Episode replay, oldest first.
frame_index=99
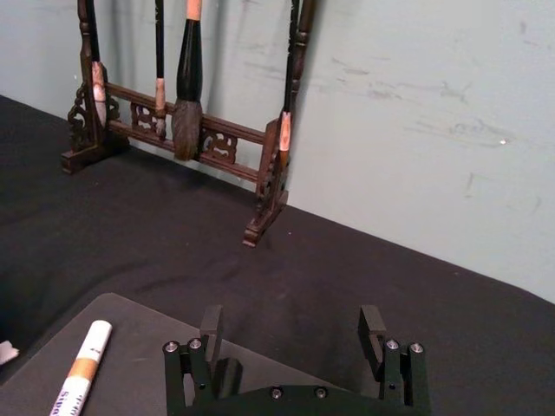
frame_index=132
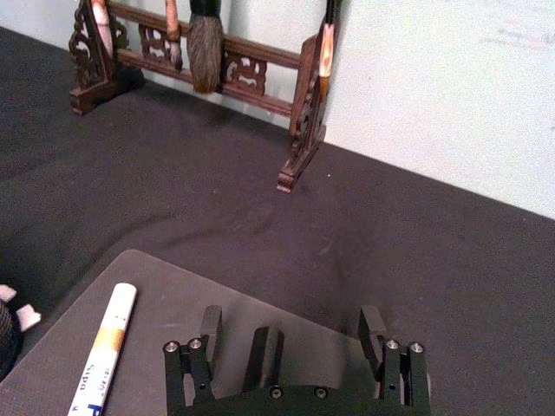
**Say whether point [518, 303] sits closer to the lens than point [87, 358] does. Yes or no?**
no

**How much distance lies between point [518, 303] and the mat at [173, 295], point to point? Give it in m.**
about 0.253 metres

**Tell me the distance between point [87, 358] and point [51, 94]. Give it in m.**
about 0.338 metres

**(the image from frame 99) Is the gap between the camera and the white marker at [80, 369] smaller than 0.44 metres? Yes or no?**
yes

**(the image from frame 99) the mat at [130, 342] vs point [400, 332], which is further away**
point [400, 332]

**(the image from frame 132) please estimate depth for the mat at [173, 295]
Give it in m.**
about 0.234 metres

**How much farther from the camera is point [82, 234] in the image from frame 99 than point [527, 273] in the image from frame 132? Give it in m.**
0.064 metres

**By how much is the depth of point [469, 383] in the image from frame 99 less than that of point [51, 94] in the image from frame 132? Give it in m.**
0.134 metres

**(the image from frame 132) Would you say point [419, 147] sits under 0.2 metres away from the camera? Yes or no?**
no

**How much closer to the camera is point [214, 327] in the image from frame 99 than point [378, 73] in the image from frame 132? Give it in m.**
0.164 metres

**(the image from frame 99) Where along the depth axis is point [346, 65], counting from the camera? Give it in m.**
about 0.336 metres

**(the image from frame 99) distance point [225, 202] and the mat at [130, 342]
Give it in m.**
about 0.205 metres

